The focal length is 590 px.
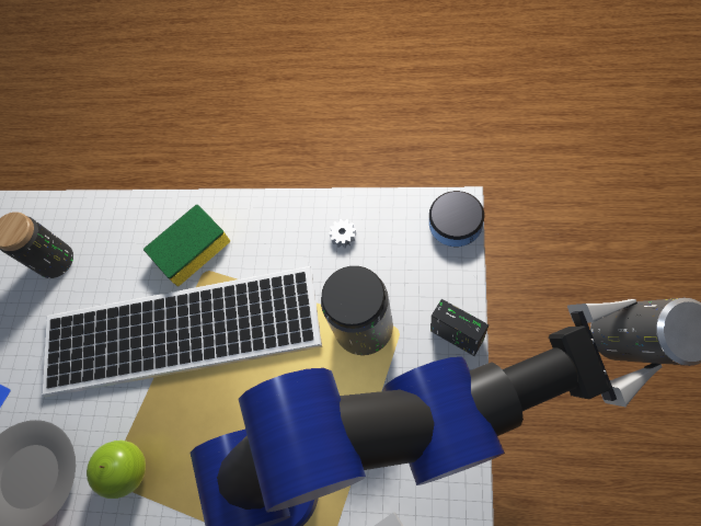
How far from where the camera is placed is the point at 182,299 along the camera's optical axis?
3.049ft

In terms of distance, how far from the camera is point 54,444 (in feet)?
2.860

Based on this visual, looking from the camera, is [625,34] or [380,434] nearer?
[380,434]

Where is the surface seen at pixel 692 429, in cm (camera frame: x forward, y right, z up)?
(139.8, 80.8, -39.2)

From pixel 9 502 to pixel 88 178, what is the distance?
49.34 inches

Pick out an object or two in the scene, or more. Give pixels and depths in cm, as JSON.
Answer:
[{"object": "keyboard", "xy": [181, 331], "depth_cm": 90.9}, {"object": "plate", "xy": [34, 472], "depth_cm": 86.5}, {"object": "jar", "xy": [34, 246], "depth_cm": 90.3}, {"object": "sponge", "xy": [186, 244], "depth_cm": 94.1}]

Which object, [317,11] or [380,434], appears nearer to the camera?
[380,434]

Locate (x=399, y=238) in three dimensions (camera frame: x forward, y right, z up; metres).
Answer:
(0.946, 0.078, 0.039)

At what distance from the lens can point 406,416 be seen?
53.5 centimetres

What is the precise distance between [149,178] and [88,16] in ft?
2.558

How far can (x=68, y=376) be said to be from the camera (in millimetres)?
902

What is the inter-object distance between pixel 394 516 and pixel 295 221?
477 mm

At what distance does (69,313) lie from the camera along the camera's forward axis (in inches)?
37.26

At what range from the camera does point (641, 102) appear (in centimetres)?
175.7

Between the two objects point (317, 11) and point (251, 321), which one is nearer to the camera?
point (251, 321)

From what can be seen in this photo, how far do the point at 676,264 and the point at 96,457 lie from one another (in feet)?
4.725

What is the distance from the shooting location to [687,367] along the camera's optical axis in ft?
4.765

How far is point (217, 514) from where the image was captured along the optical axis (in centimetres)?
60.6
